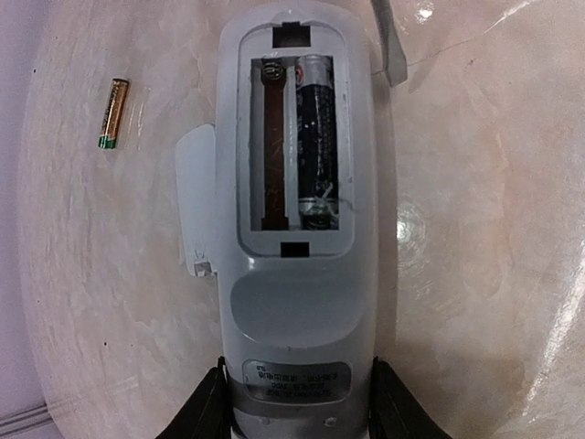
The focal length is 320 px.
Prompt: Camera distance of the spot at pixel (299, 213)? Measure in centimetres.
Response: roughly 8.0 cm

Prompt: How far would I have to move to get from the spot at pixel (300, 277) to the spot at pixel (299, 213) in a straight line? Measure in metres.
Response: roughly 0.016 m

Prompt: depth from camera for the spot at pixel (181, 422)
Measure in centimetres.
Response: roughly 6.2 cm

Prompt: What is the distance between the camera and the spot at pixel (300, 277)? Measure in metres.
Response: roughly 0.078 m

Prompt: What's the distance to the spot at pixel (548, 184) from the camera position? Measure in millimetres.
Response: roughly 67 mm

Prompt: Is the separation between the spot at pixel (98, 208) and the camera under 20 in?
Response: yes

